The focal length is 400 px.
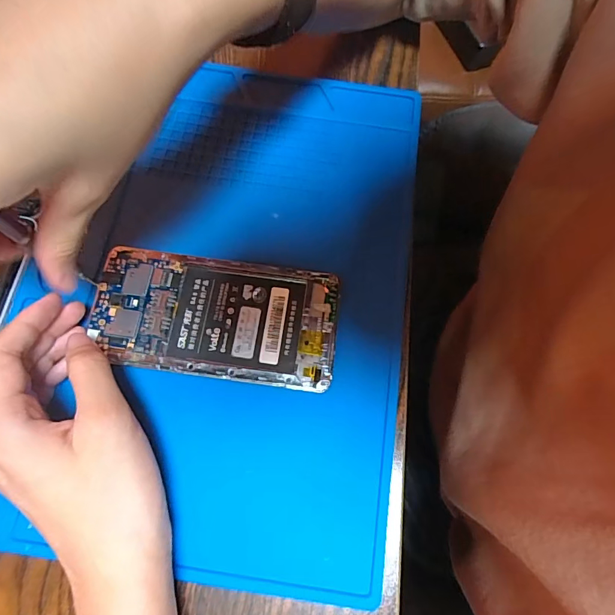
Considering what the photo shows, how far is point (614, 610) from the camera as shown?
15.2 centimetres

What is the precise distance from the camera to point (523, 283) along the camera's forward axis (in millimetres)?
307

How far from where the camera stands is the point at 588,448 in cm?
21.8

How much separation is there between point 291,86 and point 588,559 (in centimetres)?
31.8

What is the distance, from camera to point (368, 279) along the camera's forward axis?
25.0 cm

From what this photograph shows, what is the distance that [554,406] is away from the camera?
255mm

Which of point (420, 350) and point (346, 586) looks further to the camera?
point (420, 350)

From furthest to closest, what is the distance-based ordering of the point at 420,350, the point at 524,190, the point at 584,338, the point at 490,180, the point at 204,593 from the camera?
the point at 490,180, the point at 420,350, the point at 524,190, the point at 584,338, the point at 204,593

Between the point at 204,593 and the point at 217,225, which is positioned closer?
the point at 204,593

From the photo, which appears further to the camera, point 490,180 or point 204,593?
point 490,180

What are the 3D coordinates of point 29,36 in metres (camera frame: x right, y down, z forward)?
(-0.082, -0.081, 0.120)

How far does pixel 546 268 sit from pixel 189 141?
0.27 metres

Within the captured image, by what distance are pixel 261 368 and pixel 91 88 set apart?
150mm

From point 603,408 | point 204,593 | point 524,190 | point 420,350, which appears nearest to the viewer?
point 204,593

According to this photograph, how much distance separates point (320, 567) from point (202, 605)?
0.06 m

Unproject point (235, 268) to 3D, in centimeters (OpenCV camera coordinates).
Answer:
(-4.4, -2.4, 24.4)

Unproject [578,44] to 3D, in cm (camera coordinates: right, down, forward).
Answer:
(14.3, -13.9, 21.3)

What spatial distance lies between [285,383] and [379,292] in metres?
0.08

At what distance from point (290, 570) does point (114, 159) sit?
205mm

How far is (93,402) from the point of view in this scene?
0.18 m

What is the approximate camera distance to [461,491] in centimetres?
26.6

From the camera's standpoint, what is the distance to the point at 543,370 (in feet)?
0.90

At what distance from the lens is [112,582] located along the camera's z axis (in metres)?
0.16
